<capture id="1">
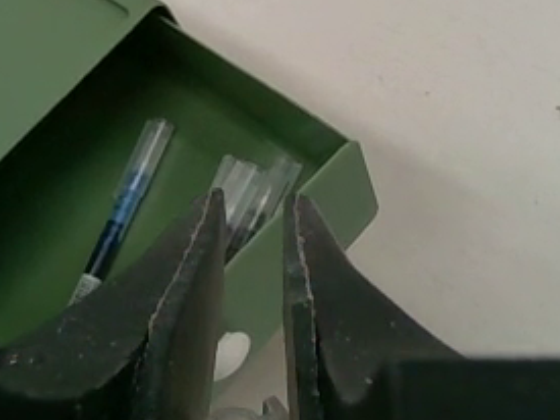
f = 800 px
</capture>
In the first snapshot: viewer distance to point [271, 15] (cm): 59.4
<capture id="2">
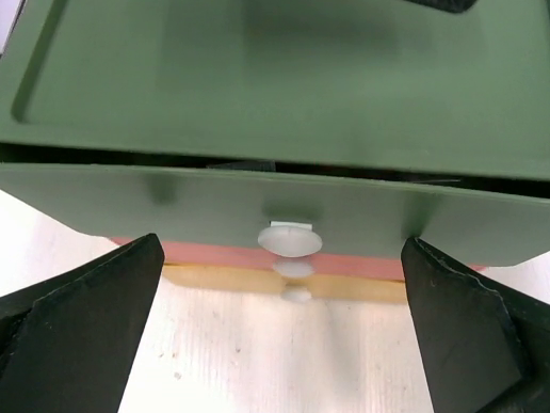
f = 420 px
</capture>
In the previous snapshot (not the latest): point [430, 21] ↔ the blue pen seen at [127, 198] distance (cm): 28.0
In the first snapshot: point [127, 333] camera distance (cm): 8.5
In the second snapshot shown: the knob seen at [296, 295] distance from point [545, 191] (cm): 21.5
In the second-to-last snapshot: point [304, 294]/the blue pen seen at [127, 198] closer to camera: point [304, 294]
